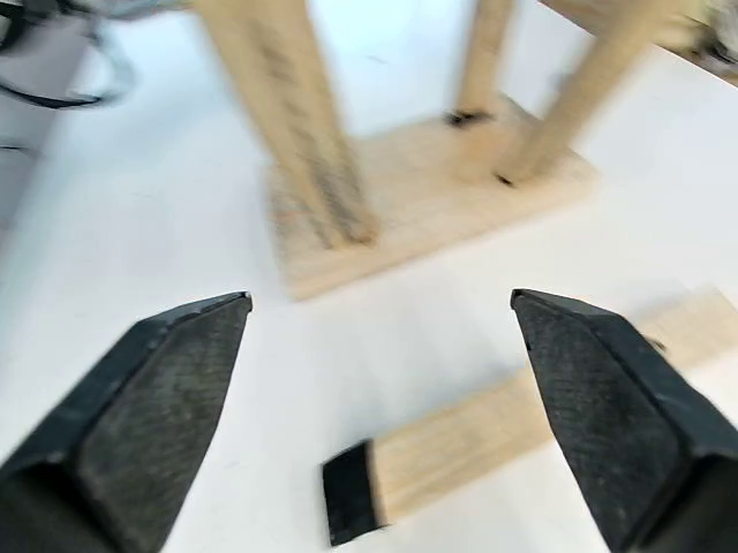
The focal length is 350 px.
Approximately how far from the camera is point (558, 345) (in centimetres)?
7.8

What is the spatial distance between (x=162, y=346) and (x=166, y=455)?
20 mm

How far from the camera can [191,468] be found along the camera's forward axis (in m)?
0.07

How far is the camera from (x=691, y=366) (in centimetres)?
16.5

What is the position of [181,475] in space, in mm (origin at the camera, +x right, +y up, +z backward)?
(-37, -36, -67)

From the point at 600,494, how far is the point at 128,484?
0.08 metres

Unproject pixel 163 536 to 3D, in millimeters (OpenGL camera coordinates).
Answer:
(-38, -45, -63)

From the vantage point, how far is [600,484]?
65mm

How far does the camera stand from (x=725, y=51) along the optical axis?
1.221ft

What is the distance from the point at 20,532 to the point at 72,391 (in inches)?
0.75

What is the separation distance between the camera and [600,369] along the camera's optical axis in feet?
0.21

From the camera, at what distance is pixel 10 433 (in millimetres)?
216

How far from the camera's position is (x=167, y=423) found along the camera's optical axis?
0.06 meters

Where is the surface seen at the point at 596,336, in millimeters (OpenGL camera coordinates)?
(41, -9, -64)

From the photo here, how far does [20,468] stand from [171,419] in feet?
0.07

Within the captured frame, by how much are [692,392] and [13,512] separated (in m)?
0.10

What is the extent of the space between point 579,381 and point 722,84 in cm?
50.0

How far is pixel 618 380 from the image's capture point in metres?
0.06
